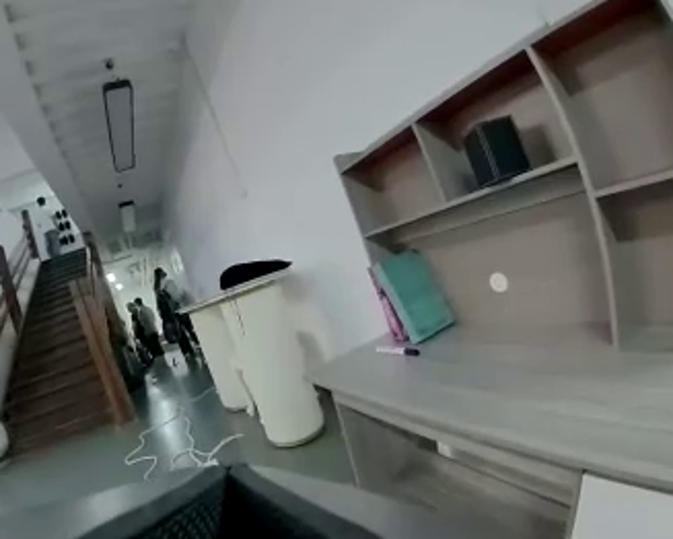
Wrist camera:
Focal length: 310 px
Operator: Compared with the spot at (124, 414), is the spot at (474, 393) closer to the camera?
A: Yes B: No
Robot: A: Yes
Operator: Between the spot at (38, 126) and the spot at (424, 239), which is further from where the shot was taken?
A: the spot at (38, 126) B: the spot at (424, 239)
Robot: A: the spot at (38, 126)
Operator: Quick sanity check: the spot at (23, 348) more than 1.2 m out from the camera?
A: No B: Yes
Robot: B: Yes
